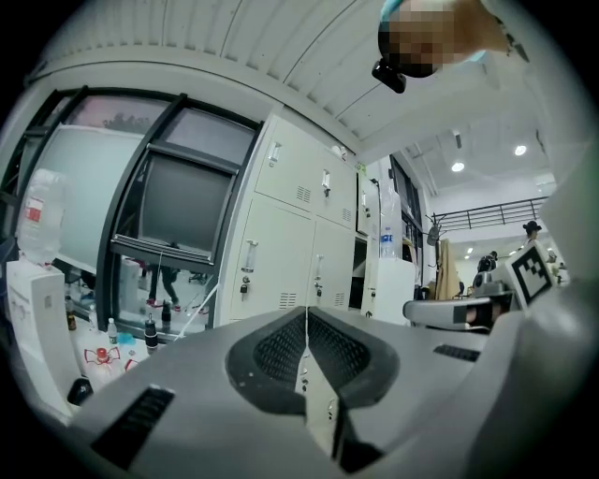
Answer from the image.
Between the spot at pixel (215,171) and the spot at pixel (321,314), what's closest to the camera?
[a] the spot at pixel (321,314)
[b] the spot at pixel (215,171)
a

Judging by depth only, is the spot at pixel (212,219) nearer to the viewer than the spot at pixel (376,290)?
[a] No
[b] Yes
a

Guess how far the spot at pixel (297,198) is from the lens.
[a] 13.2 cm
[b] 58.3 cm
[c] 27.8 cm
b

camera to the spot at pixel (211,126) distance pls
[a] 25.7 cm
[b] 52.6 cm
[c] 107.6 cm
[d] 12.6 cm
c

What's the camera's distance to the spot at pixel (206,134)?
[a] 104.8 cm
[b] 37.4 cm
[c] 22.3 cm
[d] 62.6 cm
a

